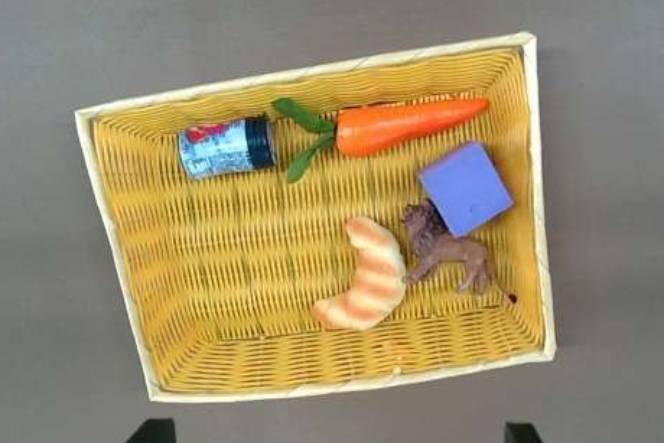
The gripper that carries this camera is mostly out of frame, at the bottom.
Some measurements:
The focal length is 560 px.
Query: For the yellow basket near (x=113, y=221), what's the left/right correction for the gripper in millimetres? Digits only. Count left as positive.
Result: 227
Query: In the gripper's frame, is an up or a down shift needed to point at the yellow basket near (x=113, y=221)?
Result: up
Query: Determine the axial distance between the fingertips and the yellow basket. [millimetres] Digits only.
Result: 340
